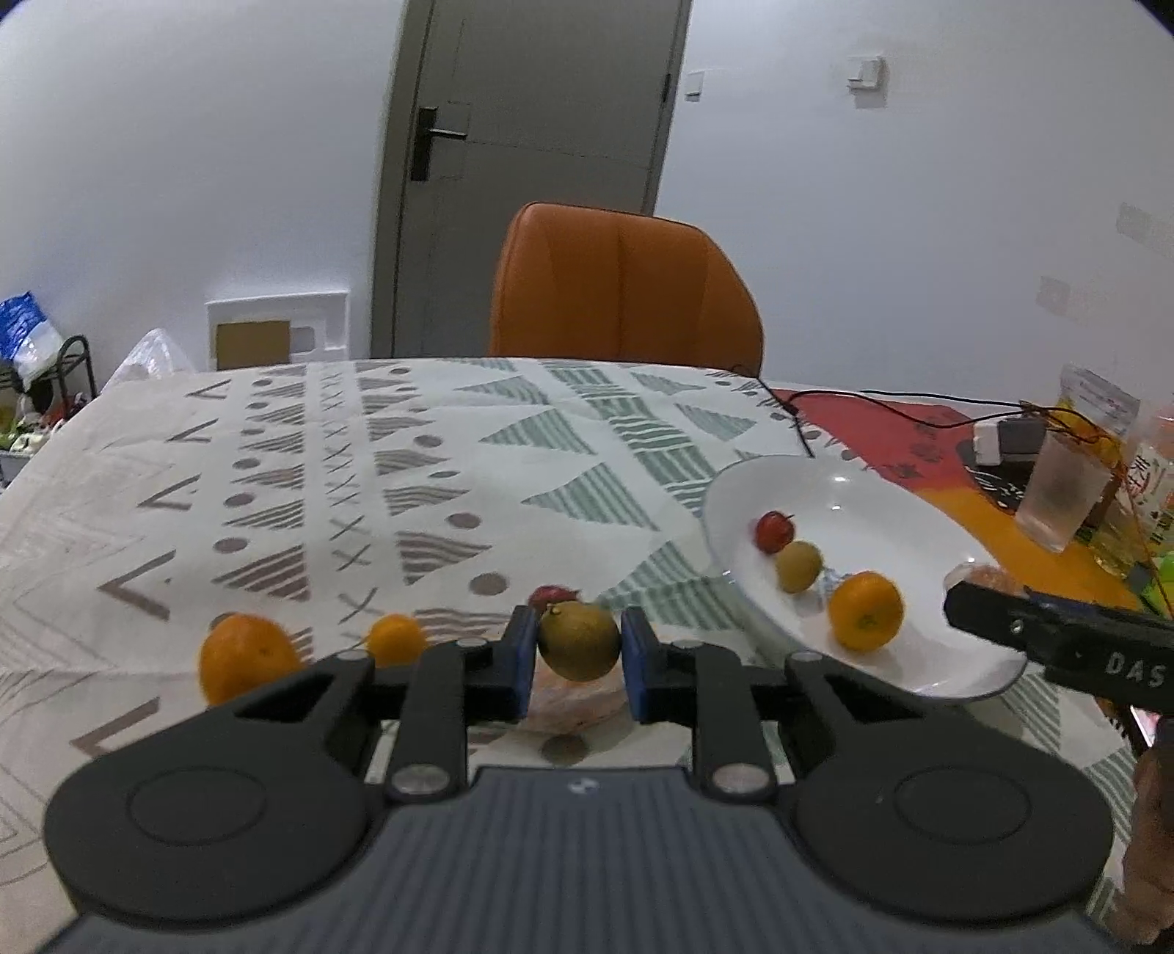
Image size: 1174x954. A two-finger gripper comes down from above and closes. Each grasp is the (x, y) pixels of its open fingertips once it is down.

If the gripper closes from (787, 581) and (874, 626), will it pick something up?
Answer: No

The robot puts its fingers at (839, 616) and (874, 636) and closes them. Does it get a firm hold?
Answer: No

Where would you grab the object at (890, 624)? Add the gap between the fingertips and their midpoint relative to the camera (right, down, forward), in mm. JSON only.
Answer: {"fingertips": [[812, 626], [896, 639]], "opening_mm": 50, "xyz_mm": [135, 70, 238]}

